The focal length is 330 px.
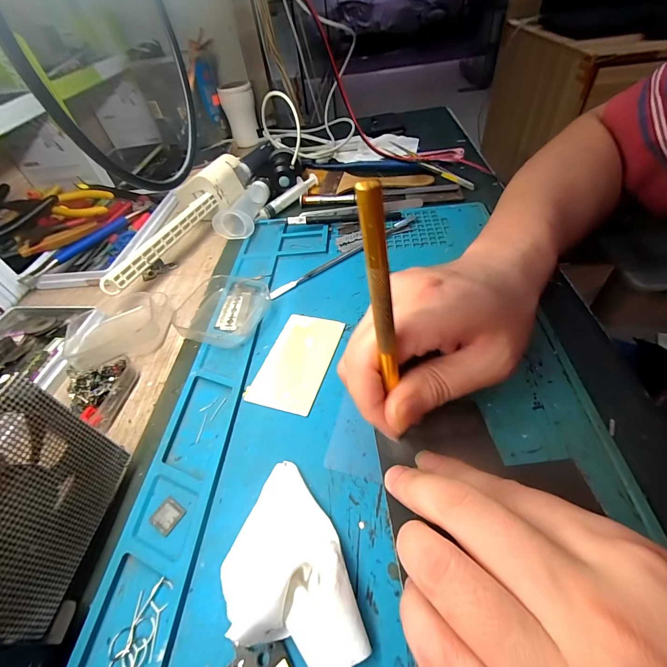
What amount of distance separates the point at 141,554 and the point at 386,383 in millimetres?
143

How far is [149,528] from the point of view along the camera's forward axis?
0.540ft

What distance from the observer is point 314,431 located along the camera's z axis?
19.1 centimetres

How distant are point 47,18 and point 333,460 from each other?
2.377 feet

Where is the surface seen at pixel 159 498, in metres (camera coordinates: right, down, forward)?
(-0.092, 0.087, 0.174)

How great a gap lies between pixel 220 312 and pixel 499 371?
20.7cm

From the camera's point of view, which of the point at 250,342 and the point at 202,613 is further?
the point at 250,342

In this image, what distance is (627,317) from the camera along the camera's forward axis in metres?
1.05

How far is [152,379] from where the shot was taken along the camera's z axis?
0.24 meters

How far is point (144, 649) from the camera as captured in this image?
5.31 inches

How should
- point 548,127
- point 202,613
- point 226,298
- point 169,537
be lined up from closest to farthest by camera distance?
1. point 202,613
2. point 169,537
3. point 226,298
4. point 548,127

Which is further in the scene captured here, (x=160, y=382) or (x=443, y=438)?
(x=160, y=382)

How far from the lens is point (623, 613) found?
82 mm

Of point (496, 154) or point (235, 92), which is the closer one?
point (235, 92)

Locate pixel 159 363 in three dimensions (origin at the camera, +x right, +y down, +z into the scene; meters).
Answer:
(-0.133, 0.023, 0.250)

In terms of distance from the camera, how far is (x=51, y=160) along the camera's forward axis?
16.39 inches

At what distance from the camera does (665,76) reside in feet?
0.77

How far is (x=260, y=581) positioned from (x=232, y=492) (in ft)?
0.16

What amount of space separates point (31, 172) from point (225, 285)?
37.1 cm

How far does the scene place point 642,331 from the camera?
111.1 centimetres

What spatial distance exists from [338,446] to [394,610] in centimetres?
7.4

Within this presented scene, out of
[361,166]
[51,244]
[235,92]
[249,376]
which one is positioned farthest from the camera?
[235,92]

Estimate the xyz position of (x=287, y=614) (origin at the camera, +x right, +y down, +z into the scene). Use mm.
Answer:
(-18, 111, 129)
